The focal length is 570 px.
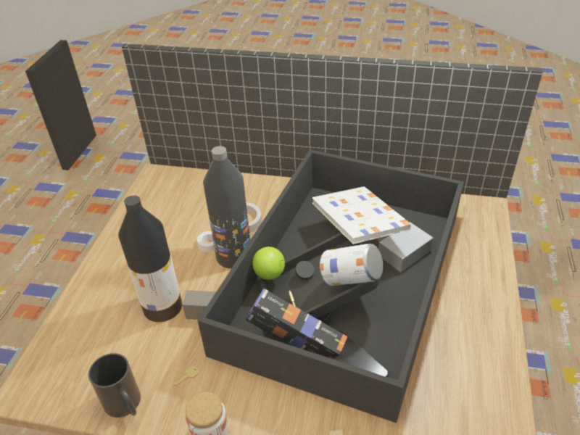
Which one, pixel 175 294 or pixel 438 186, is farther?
pixel 438 186

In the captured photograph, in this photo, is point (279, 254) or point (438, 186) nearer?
point (279, 254)

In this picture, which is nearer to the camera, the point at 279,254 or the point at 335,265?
the point at 335,265

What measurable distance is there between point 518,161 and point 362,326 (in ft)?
5.86

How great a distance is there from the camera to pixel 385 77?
139.3 cm

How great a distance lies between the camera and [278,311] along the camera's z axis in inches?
42.17

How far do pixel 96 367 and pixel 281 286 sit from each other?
16.79 inches

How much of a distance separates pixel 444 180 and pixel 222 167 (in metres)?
0.55

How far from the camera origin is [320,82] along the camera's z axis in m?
1.44

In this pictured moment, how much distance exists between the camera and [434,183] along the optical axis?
1.40 meters

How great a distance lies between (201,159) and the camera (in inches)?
66.22

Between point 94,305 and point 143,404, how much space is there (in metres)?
0.29

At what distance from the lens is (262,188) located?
1.57 metres

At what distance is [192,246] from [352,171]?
451mm

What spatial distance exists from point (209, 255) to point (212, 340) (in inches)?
12.30

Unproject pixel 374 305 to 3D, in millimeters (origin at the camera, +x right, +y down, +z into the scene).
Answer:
(186, 194, 1247)

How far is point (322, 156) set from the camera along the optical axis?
4.843ft

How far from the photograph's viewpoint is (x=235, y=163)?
5.470ft

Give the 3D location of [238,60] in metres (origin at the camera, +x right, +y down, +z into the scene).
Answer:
(-0.130, -0.399, 1.441)

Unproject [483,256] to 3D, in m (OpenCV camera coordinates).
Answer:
(0.462, 0.092, 1.350)

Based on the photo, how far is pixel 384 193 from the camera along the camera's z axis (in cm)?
147.5
